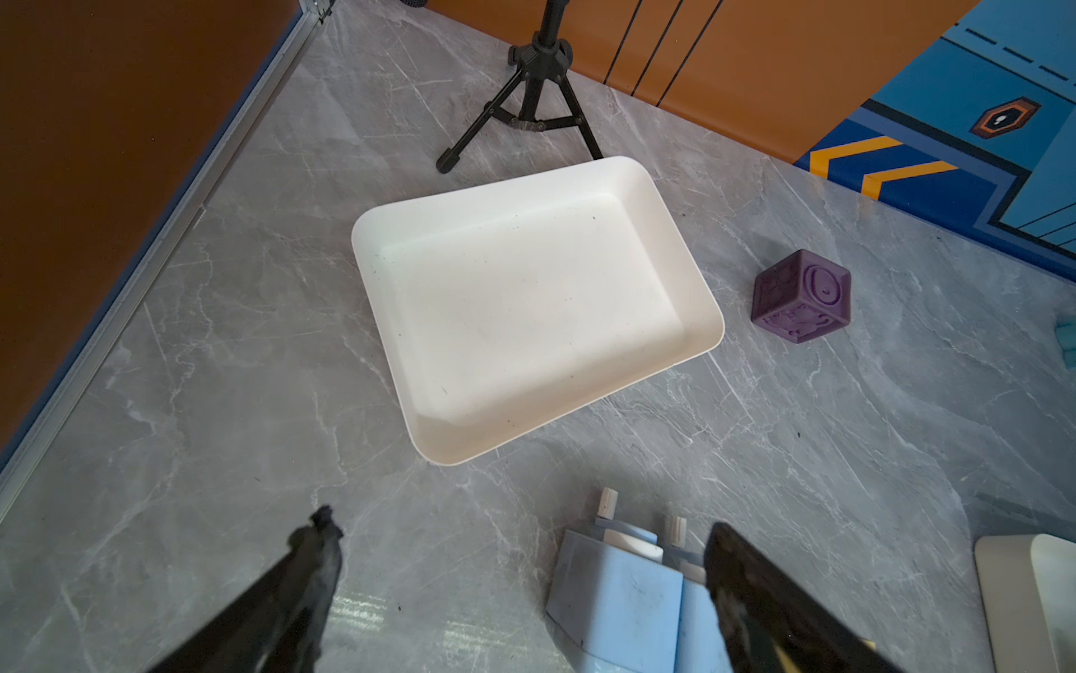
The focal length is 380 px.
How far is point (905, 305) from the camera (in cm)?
44.5
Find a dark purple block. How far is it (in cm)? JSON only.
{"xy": [801, 307], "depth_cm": 34.2}
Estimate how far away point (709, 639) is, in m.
0.21
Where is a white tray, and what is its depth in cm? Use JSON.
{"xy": [539, 293], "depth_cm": 33.9}
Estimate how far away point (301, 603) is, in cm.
7.5
